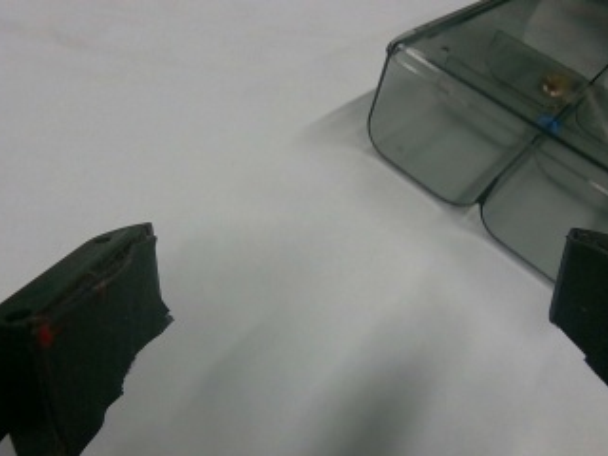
<question>Measure how far the spot at 553,78 and the spot at 529,219 are from each other. Report lengths in centimeters. Answer in JSON.</question>
<answer>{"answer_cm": 15.5}</answer>
<question>I want to know how far the spot at 512,177 is from the camera. Report lengths in centimeters. Answer in JSON.</question>
<answer>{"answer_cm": 14.8}</answer>
<question>Figure out whether the spot at 120,341 or the spot at 436,103 is nearer the camera. Answer in JSON.</question>
<answer>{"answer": "spot at 120,341"}</answer>
<question>Okay, the spot at 553,78 versus the spot at 529,219: which one's closer to the camera? Answer in JSON.</question>
<answer>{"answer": "spot at 529,219"}</answer>
<question>I want to know how far the spot at 460,78 is from the camera. Report lengths in centimeters. Answer in JSON.</question>
<answer>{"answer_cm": 14.4}</answer>
<question>Let me check the distance from the spot at 460,78 to the spot at 512,177. Report lengths in centimeters. Answer in JSON.</question>
<answer>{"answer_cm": 4.0}</answer>
